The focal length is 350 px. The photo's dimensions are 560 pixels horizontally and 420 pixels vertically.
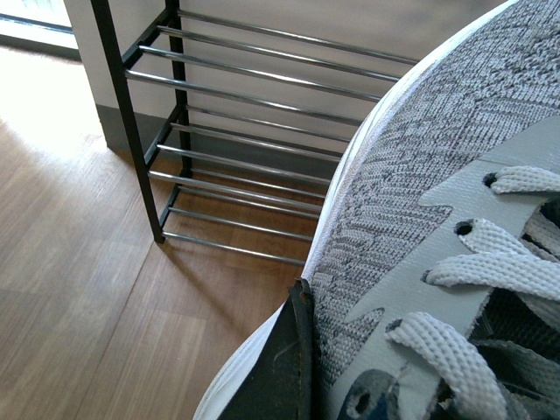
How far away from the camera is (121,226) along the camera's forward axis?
72.5cm

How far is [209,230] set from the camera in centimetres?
73.0

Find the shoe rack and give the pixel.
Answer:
(237, 157)

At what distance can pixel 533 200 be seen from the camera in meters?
0.07

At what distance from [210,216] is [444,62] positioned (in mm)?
654

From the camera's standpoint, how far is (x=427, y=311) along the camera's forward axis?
6.5cm

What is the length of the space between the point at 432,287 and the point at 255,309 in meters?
0.62

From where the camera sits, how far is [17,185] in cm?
75.8

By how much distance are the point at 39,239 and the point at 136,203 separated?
0.19 meters

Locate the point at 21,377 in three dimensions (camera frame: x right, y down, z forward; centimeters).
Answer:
(-40.7, 25.7, 54.6)

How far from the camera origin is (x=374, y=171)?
0.317 feet

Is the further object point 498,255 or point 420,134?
point 420,134

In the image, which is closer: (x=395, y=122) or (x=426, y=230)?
(x=426, y=230)

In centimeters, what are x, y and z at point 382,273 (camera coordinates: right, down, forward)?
(2.2, 1.3, 7.5)

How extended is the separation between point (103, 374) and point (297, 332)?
612mm

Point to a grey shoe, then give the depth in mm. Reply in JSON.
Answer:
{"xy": [420, 149], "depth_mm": 90}

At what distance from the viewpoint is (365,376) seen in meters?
0.06

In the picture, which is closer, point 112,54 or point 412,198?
point 412,198

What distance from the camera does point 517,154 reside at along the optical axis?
0.07 metres
